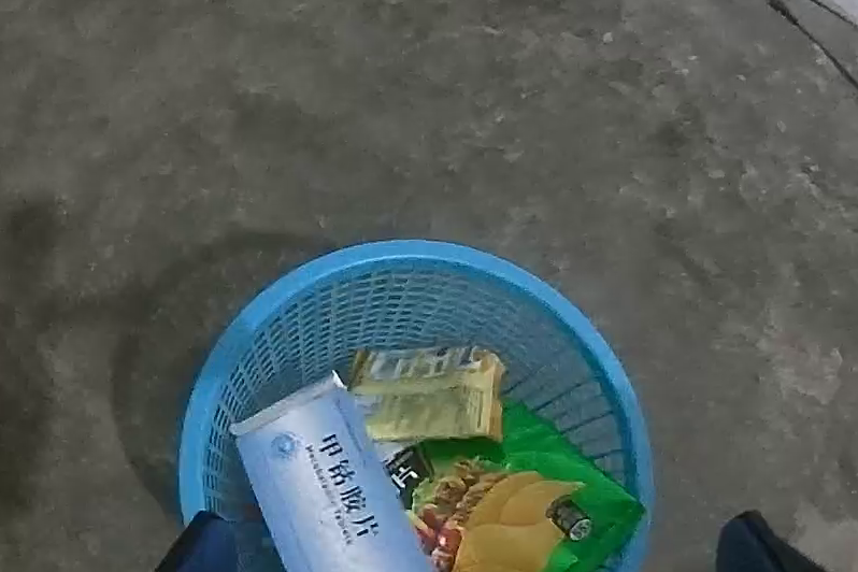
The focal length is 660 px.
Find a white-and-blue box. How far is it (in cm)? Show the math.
Location: (339, 518)
Edge pixels: (273, 544), (398, 490)
Apparent span = sqrt((398 - 273)^2 + (544 - 490)^2) = 136 px
Actual span: about 6.9 cm
Distance = focal length * actual span / apparent span = 660 * 6.9 / 136 = 33.5 cm
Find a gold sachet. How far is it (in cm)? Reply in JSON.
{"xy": [432, 396], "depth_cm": 38.7}
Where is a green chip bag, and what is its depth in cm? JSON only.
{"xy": [533, 518], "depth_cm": 34.7}
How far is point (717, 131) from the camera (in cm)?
78.3
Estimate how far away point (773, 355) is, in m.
0.70
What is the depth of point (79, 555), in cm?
44.2
